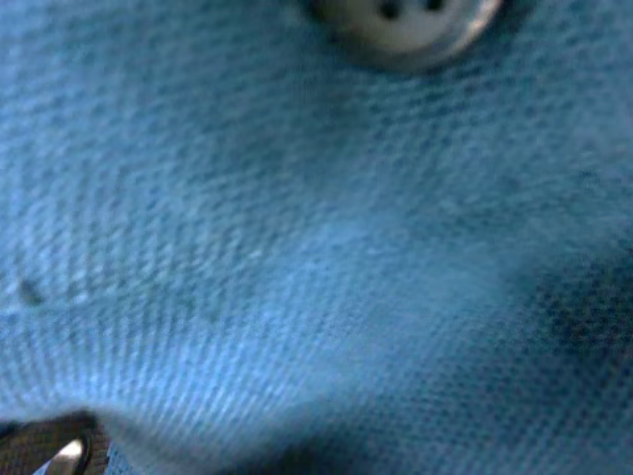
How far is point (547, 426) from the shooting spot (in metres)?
0.073

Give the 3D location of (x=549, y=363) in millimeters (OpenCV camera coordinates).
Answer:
(41, 22, 74)

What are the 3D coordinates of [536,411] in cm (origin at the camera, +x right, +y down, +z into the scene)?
(3.9, 3.0, 7.3)

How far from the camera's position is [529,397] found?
0.074 metres

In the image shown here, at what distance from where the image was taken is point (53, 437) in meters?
0.075

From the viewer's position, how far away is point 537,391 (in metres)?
0.074

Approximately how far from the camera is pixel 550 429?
0.241 ft

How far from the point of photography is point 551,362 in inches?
2.93

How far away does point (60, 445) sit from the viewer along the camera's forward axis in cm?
7.7

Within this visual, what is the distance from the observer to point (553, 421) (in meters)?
0.073
